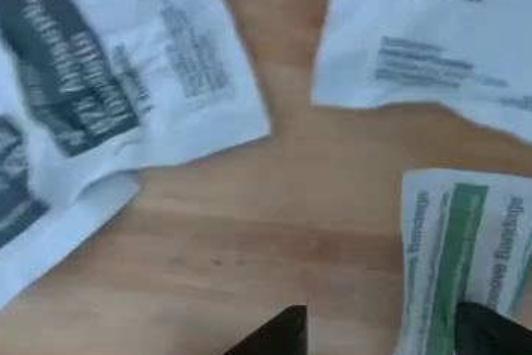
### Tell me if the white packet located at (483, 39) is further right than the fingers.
Yes.

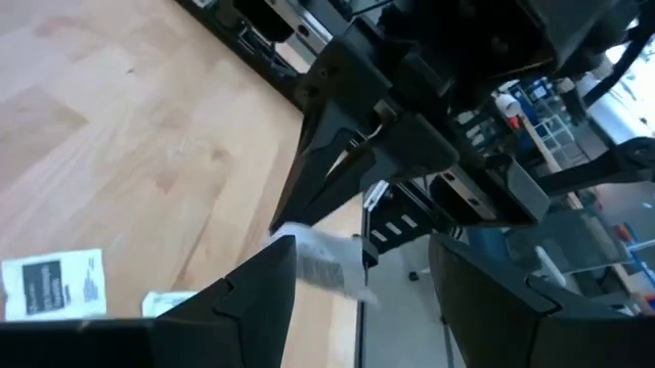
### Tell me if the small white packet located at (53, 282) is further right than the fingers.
No.

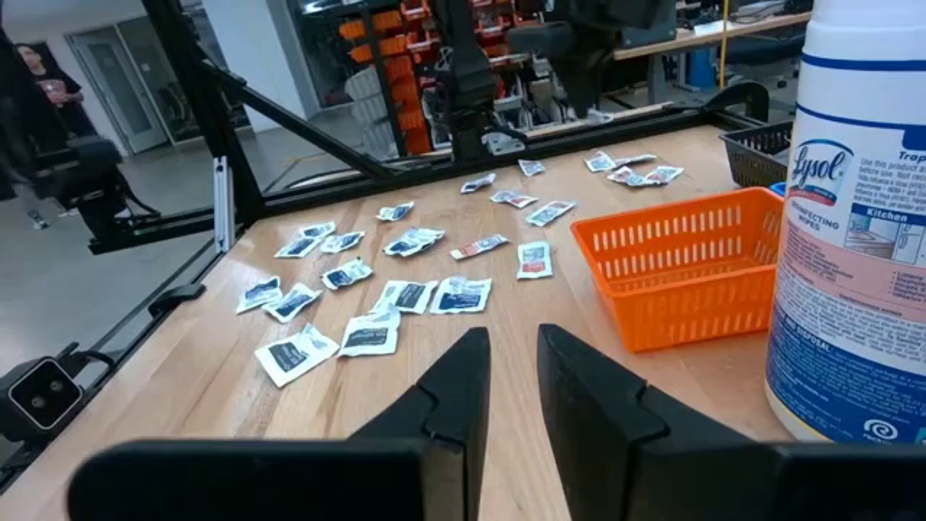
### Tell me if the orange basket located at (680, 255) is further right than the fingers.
Yes.

